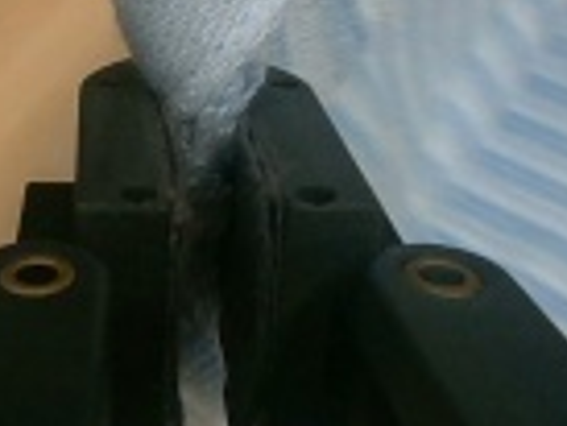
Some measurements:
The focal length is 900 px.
The range from the camera to the hem seen at column 200, row 35 is 103 mm.
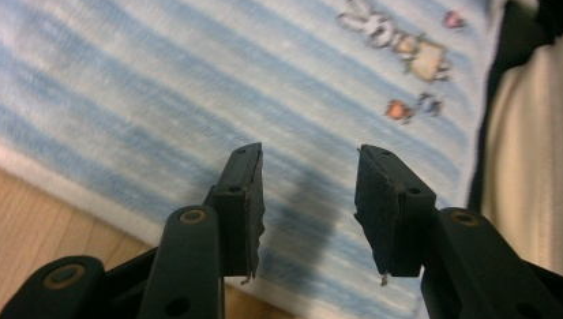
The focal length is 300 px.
The range from the camera to the towel seen at column 164, row 85 is 131 mm.
